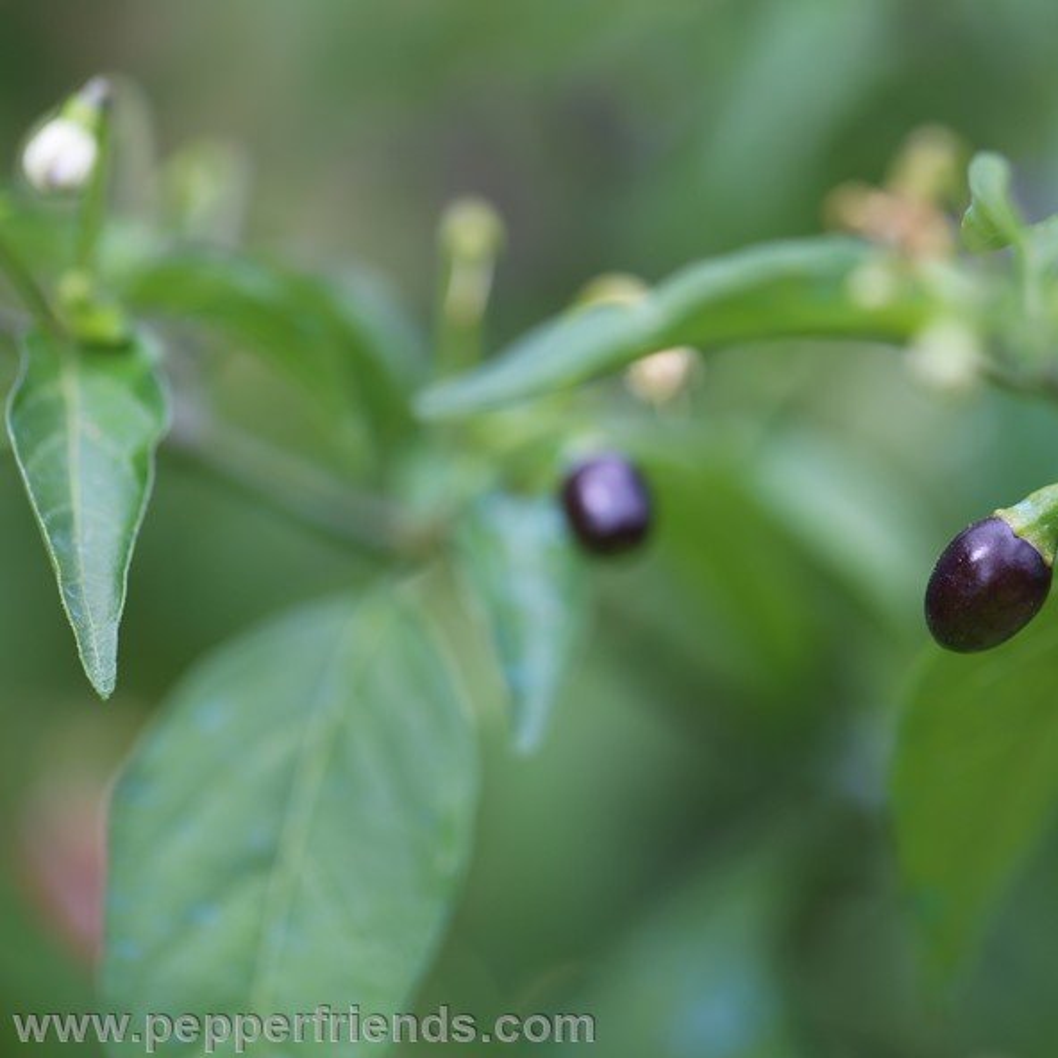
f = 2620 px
> Could you figure out which of the green leaf at (696, 320) and the dark purple pepper at (985, 587) is farther away? Reply in plain English.
Comparing the green leaf at (696, 320) with the dark purple pepper at (985, 587), the object at greater depth is the green leaf.
> Could you work out the distance between the dark purple pepper at (985, 587) and the flower bud at (68, 142)? Reply in plain English.
A string stretched from the dark purple pepper at (985, 587) to the flower bud at (68, 142) would measure 0.07m.
